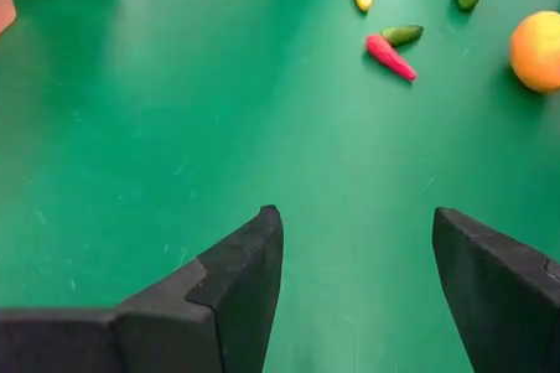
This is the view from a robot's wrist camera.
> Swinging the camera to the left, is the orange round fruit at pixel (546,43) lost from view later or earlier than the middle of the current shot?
Earlier
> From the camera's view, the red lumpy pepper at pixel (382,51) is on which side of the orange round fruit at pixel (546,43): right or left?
Left
